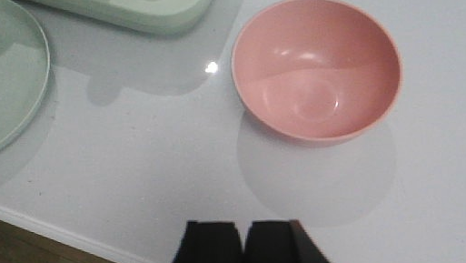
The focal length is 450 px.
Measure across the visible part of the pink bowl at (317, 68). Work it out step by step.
Real size ≈ 13.2 cm
Opposite edges: (231, 57), (400, 83)
Size in the image = sqrt((400 - 231)^2 + (83 - 57)^2) = 171 px
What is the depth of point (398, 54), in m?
0.349
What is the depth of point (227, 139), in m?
0.390
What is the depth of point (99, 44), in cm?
42.8
